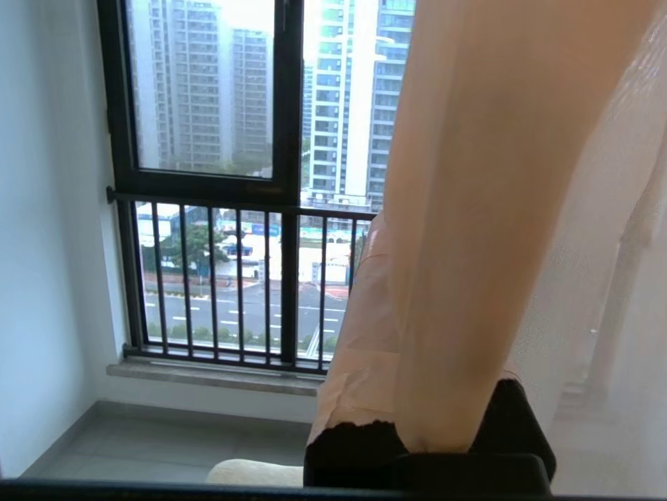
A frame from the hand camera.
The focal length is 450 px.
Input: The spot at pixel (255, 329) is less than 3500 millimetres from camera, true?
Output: yes
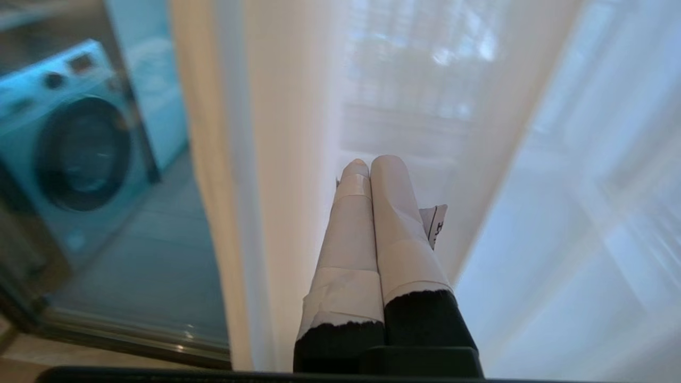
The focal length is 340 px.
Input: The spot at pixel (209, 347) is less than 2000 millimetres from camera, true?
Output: yes
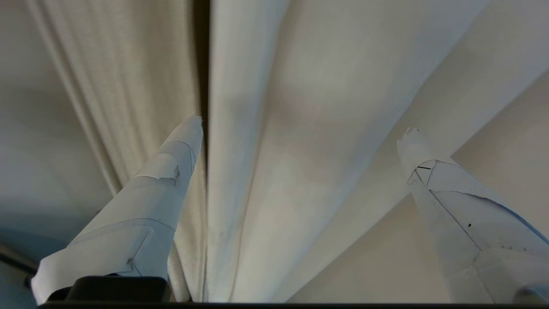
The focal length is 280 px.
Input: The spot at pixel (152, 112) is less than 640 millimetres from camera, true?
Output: yes
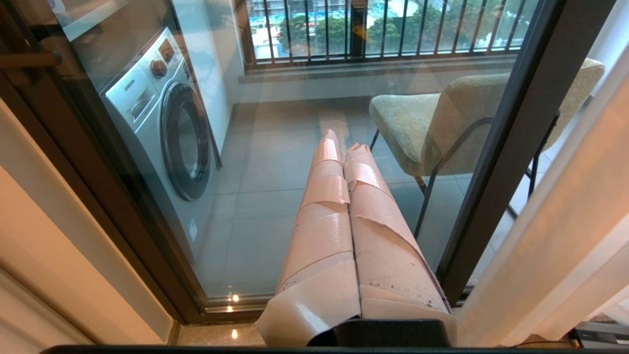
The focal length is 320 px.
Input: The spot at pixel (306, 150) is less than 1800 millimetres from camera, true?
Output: yes
